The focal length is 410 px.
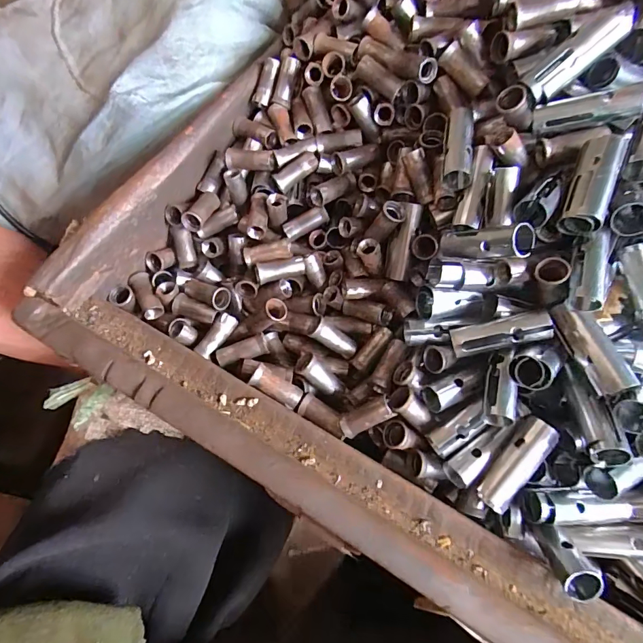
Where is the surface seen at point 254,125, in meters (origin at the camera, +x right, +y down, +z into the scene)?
(-0.037, -0.110, 0.227)

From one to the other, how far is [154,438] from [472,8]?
275mm

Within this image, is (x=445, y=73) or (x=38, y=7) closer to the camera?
(x=445, y=73)

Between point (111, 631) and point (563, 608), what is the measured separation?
18.3 cm

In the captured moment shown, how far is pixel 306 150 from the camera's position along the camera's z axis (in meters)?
0.215

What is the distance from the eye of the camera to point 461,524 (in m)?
0.155

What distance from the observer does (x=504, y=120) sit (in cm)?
17.2

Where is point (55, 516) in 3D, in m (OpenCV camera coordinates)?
(-0.139, 0.102, 0.216)

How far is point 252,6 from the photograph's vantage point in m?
0.244

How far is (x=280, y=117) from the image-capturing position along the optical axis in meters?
0.225

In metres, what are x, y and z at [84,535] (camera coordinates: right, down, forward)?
(-0.115, 0.104, 0.201)

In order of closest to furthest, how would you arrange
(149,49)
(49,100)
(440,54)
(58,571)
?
(440,54), (58,571), (149,49), (49,100)

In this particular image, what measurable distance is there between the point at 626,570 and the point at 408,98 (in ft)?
0.728

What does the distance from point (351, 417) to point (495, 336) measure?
6.8 cm

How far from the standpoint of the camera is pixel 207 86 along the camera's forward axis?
233 millimetres

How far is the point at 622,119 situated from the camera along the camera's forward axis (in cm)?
15.5

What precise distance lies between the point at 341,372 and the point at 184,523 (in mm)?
119

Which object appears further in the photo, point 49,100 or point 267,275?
point 49,100

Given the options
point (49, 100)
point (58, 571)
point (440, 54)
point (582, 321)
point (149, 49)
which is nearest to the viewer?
point (582, 321)

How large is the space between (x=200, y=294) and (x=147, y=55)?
0.454 feet

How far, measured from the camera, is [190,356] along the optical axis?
0.617ft

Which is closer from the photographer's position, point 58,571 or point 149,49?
point 58,571

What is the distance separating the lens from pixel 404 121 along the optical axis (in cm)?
20.4
